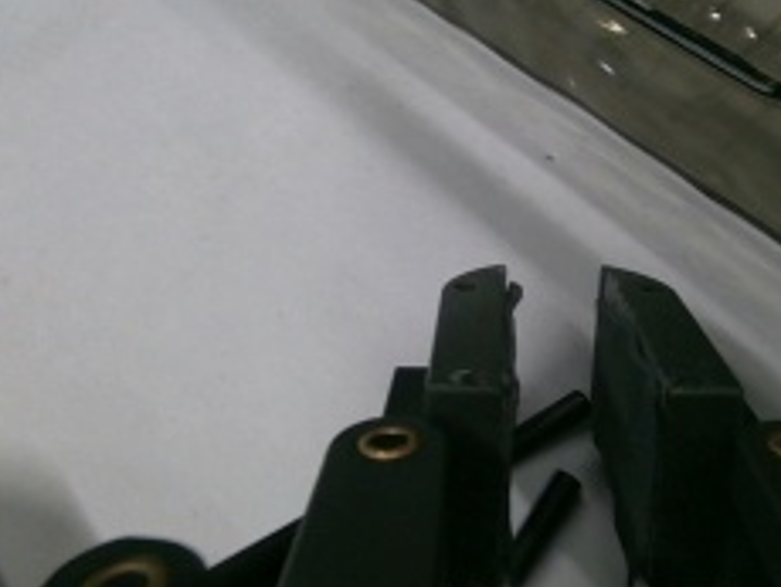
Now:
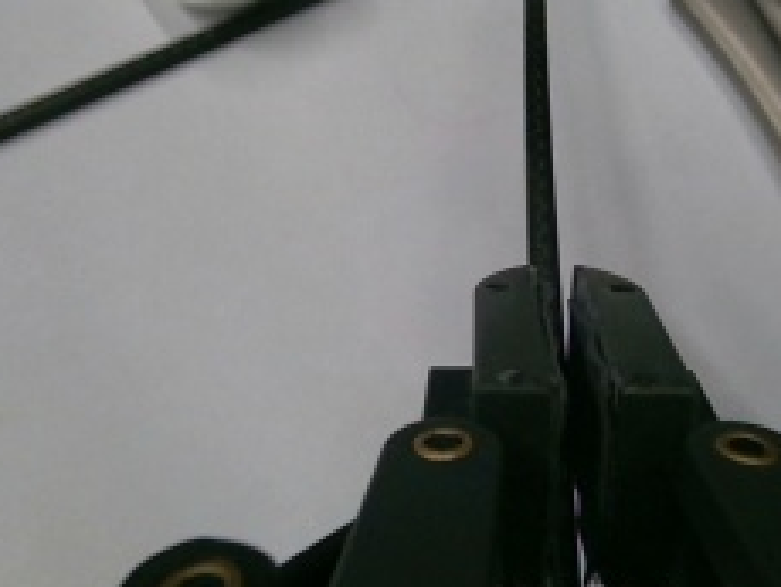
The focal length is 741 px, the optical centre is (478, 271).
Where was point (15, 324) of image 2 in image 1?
out of view
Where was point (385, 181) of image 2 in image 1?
out of view
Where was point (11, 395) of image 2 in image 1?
out of view
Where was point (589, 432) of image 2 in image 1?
on the gripper
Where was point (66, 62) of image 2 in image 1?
out of view
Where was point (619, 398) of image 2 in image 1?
on the gripper
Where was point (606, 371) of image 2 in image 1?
on the gripper
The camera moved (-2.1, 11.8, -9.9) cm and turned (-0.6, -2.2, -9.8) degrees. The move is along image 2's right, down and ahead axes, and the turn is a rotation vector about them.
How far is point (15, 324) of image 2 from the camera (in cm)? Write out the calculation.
In image 1: out of view, so can't triangulate
Depth ≈ 17.1 cm
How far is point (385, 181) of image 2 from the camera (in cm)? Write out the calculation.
In image 1: out of view, so can't triangulate
Depth ≈ 17.8 cm
